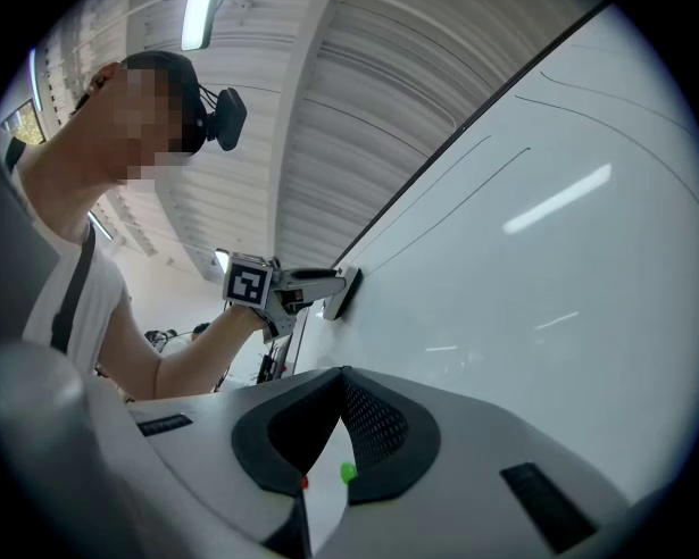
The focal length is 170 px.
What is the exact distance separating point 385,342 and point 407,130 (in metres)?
1.65

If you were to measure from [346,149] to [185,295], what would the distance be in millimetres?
4547

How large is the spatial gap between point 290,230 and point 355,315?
85.79 inches

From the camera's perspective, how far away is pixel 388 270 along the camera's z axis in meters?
0.29

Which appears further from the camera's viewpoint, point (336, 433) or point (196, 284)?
point (196, 284)

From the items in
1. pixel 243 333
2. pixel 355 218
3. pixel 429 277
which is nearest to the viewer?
pixel 429 277

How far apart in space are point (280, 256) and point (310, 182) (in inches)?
57.96

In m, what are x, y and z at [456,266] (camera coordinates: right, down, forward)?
(0.115, -0.014, 0.170)

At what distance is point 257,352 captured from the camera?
316.1cm

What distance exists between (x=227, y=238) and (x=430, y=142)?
3051 mm

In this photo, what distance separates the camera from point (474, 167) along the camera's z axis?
17.2 cm

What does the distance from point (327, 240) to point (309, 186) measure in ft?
2.65

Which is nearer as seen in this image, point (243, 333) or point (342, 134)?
point (243, 333)

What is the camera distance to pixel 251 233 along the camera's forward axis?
231.5 cm

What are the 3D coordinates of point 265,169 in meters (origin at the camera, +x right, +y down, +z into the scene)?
(-0.879, -1.163, 1.505)

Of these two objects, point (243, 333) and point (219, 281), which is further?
point (219, 281)

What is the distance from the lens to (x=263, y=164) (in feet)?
4.75

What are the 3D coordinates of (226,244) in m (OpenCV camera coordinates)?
(-2.154, -0.609, 2.575)

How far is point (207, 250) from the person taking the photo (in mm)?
2771

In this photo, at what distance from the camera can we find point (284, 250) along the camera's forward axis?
8.451 feet

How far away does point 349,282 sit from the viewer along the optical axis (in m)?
0.32

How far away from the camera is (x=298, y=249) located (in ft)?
8.30

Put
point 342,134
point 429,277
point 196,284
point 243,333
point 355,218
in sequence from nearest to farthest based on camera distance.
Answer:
point 429,277 → point 243,333 → point 342,134 → point 355,218 → point 196,284
